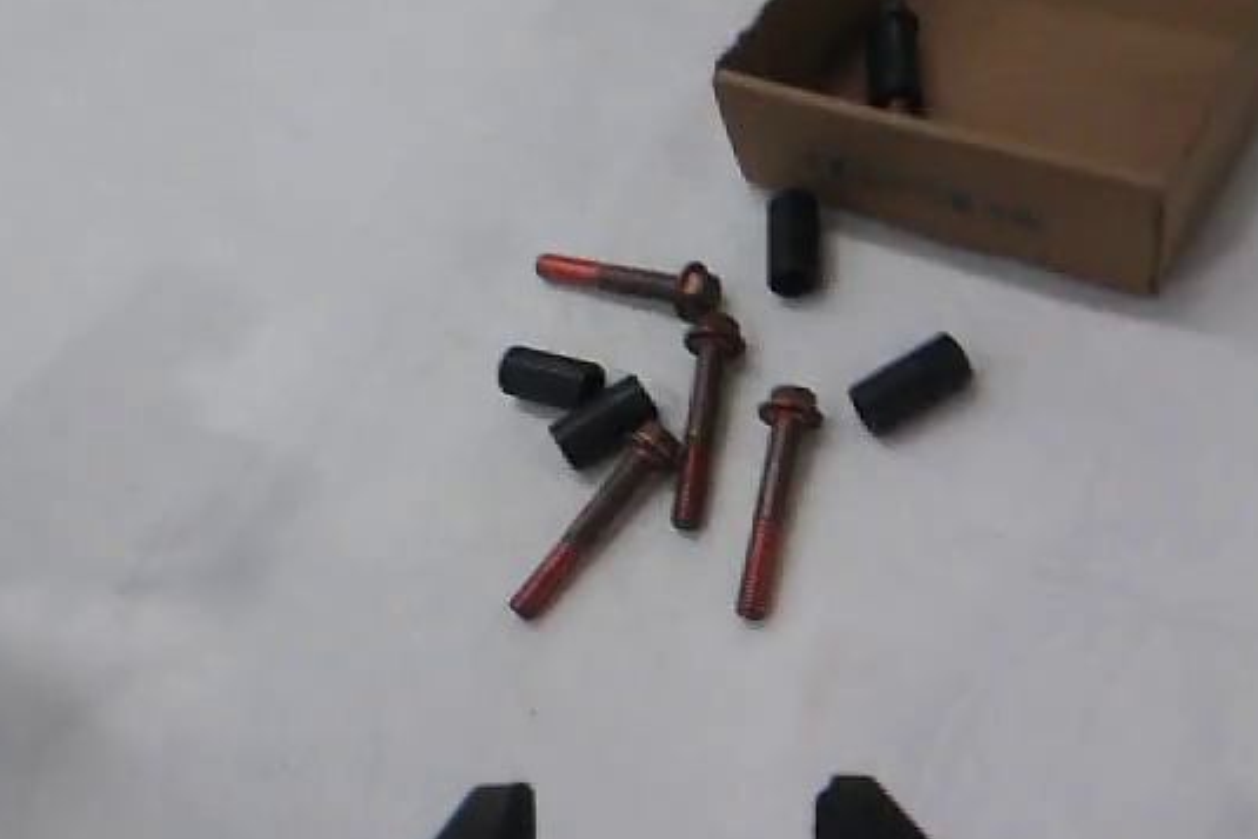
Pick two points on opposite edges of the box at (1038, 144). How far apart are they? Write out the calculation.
Actual size ≈ 16.5 cm
Edges: (732, 144), (1247, 144)
Apparent size = 1247 - 732 = 515 px
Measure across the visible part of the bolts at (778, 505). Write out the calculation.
Actual size ≈ 7.3 cm
Edges: (765, 616), (793, 385)
Apparent size = √((793 - 765)² + (616 - 385)²) = 233 px
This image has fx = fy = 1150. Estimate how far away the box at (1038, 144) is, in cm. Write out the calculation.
Depth = focal length · actual size / apparent size = 1150 · 16.5 / 515 = 36.8 cm
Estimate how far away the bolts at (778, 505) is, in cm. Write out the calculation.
Depth = focal length · actual size / apparent size = 1150 · 7.3 / 233 = 36.0 cm
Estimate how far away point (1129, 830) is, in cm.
28.8
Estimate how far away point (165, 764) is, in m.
0.37
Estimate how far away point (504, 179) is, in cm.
46.1
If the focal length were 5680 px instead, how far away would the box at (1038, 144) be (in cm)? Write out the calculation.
Depth = focal length · actual size / apparent size = 5680 · 16.5 / 515 = 182.0 cm
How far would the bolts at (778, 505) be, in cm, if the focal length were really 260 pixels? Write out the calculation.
Depth = focal length · actual size / apparent size = 260 · 7.3 / 233 = 8.1 cm
